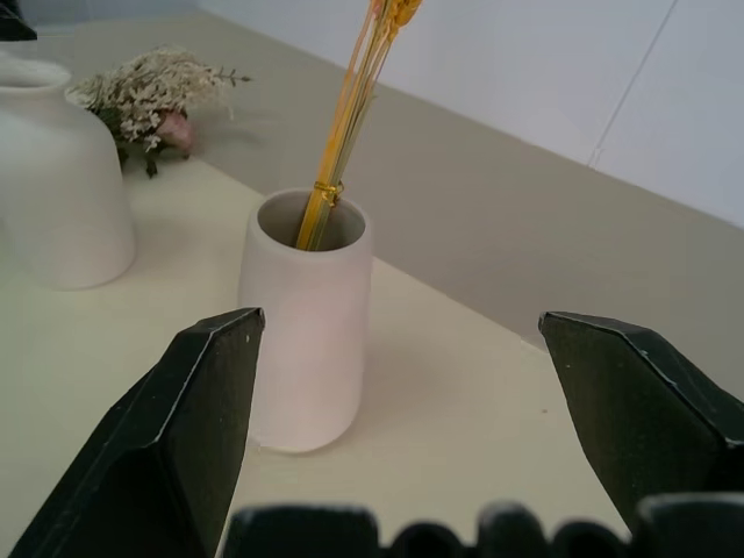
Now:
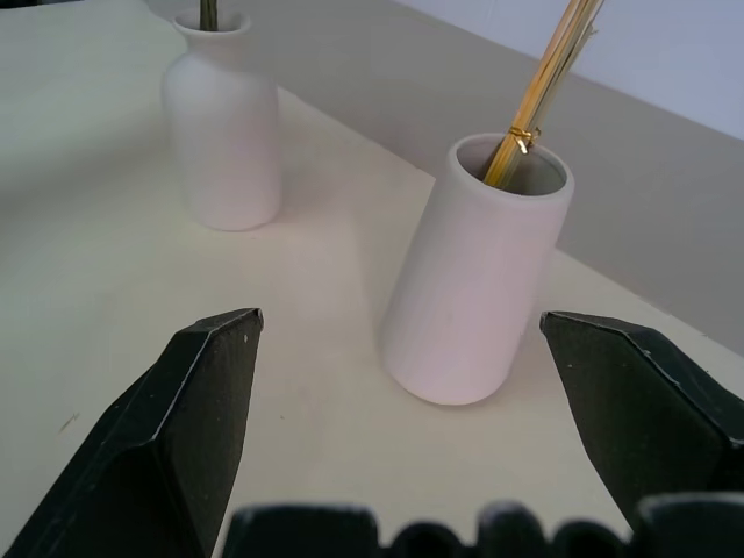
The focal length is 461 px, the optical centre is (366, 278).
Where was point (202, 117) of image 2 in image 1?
[27, 176]
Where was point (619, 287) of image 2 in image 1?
[477, 310]
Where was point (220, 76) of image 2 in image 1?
[40, 134]
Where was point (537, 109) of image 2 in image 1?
[337, 165]
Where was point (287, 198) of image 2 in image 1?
[148, 247]
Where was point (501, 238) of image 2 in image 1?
[307, 291]
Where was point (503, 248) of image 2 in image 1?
[312, 299]
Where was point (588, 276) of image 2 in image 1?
[448, 301]
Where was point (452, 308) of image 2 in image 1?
[280, 358]
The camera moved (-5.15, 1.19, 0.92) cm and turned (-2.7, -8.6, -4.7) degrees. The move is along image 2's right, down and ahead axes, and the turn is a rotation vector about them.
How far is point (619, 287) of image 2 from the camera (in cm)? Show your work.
Same point in image 1: (477, 310)
Lens distortion: small
Without the rotation = (477, 310) rotated by (2.7, 8.6, 4.7) degrees = (551, 302)
Shift in x = 551 - 619 = -68 px
Pixels from centre = 551 - 366 = 185 px
Depth = (focal length * move right - pixels from centre * move ahead) / shift = (461 * (-5.15) - 185 * 0.92) / (-68) = (-2374.15 - 170.2) / (-68) = -2544.35 / (-68) = 37.4 cm
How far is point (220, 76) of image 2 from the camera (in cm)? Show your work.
Same point in image 1: (40, 134)
Lens distortion: small
Without the rotation = (40, 134) rotated by (2.7, 8.6, 4.7) degrees = (143, 101)
Shift in x = 143 - 220 = -77 px
Pixels from centre = 143 - 366 = -223 px
Depth = (focal length * move right - pixels from centre * move ahead) / shift = (461 * (-5.15) - (-223) * 0.92) / (-77) = (-2374.15 - (-205.16)) / (-77) = -2168.99 / (-77) = 28.2 cm
